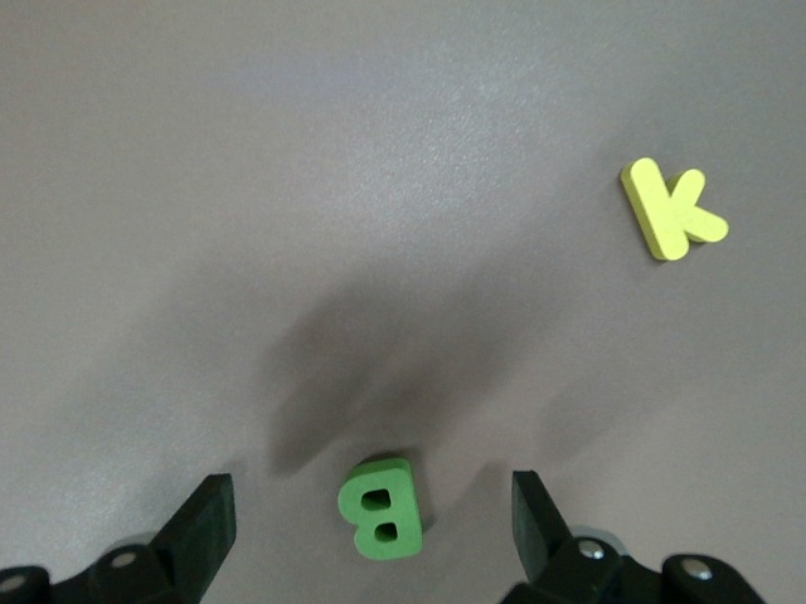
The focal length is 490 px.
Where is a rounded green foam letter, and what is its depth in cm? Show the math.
Position in the image: (375, 496)
Edges: (370, 462), (388, 559)
Apparent size = √((388 − 370)² + (559 − 462)²) = 99 px
Physical size ≈ 3.3 cm
Distance = focal length × physical size ÷ apparent size = 490 × 3.3 ÷ 99 = 16.3 cm
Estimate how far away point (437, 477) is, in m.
0.166
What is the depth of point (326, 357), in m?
0.161
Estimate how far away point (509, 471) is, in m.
0.166
